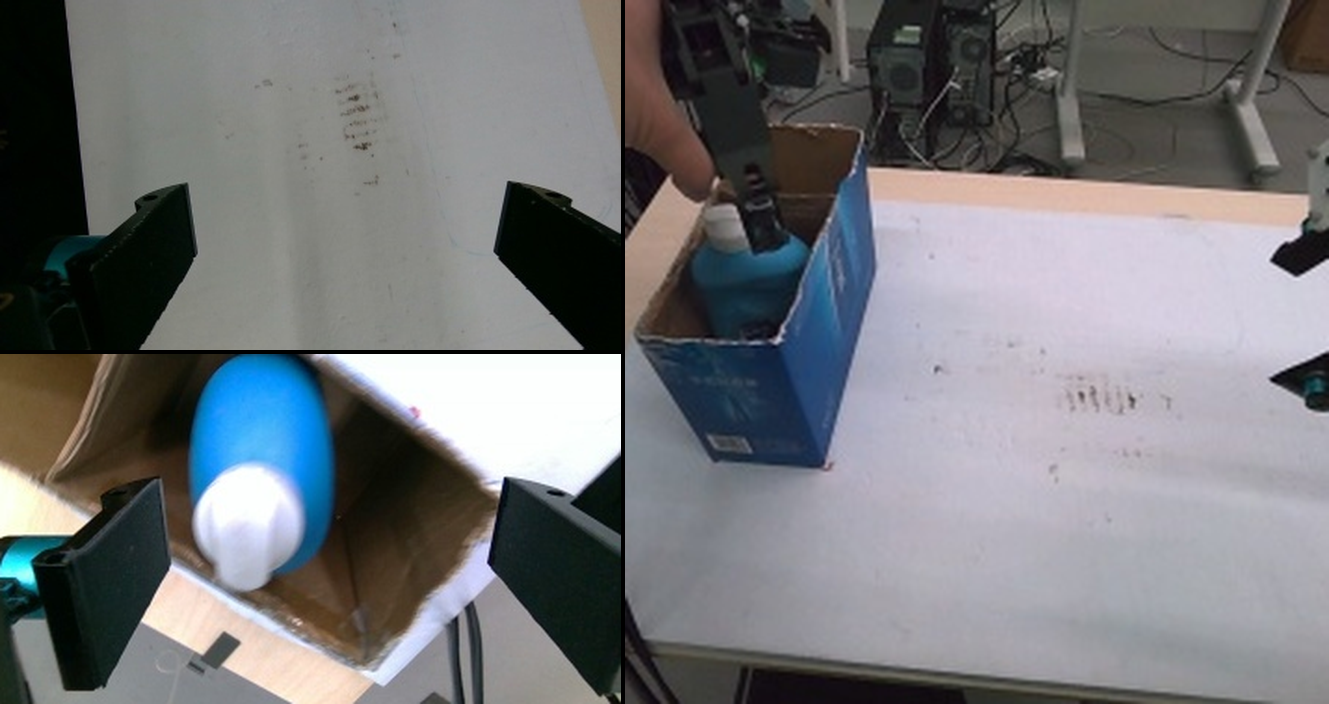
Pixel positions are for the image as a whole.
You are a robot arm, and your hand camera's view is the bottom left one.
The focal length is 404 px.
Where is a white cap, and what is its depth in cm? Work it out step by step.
Position in the image: (262, 481)
Edges: (210, 561), (290, 480)
Span in the image = sqrt((290 - 210)^2 + (561 - 480)^2) = 114 px
Real span ≈ 3.4 cm
Distance from the camera = focal length * real span / span in the image = 404 * 3.4 / 114 = 12.0 cm
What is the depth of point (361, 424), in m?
0.297
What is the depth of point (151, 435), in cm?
24.3
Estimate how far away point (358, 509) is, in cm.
29.9
